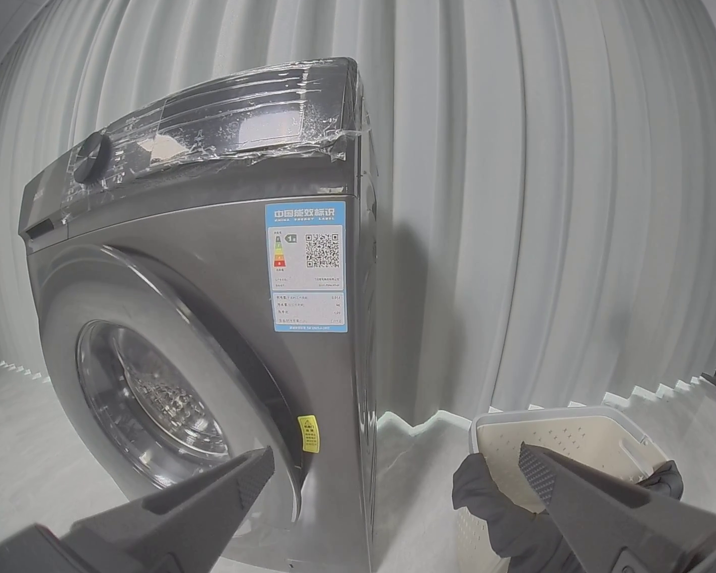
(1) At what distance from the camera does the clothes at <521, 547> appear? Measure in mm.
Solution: About 178 mm.
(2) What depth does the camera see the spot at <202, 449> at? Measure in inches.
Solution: About 15.6 in.
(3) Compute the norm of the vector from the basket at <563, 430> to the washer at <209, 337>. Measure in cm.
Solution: About 66.6 cm.
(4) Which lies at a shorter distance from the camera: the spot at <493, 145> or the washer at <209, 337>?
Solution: The washer at <209, 337>.
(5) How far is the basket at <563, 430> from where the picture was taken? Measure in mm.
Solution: About 413 mm.
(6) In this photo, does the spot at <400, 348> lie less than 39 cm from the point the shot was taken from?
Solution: No.
